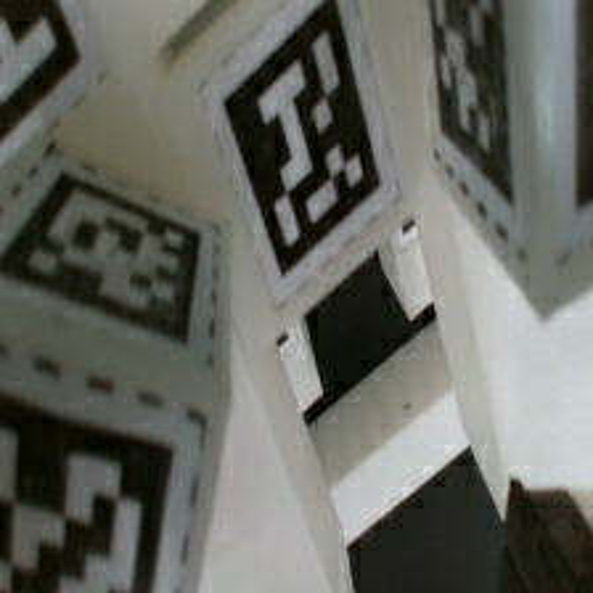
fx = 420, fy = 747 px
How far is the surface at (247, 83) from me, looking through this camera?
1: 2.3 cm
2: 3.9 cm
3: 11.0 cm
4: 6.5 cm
4
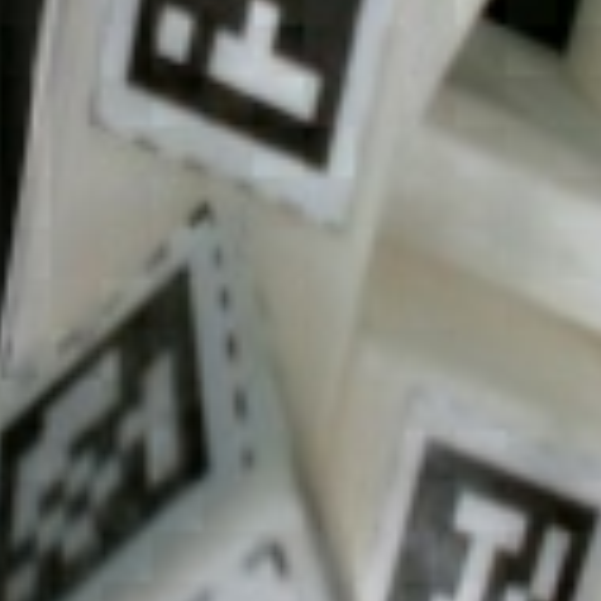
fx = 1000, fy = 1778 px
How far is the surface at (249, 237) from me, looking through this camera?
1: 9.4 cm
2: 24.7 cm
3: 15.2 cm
1
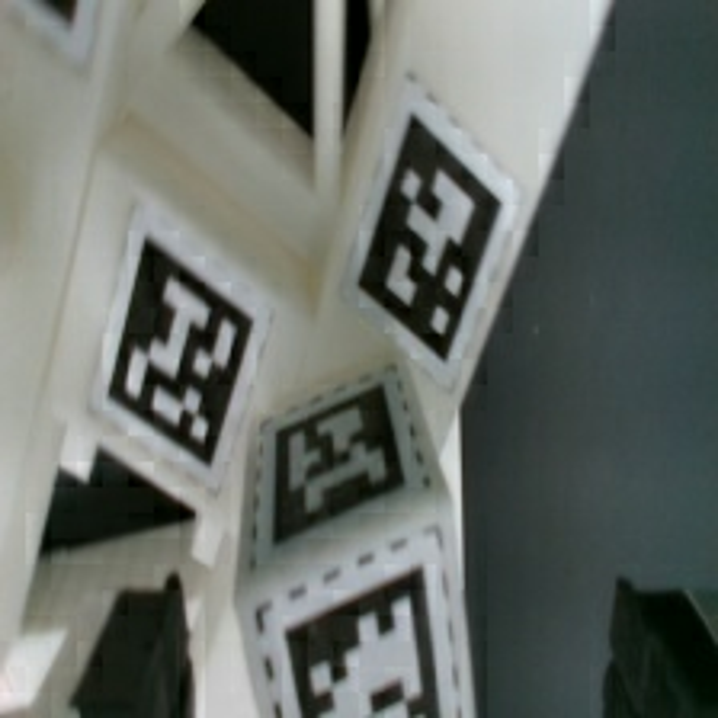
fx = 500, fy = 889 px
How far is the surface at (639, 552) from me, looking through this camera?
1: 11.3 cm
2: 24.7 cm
2
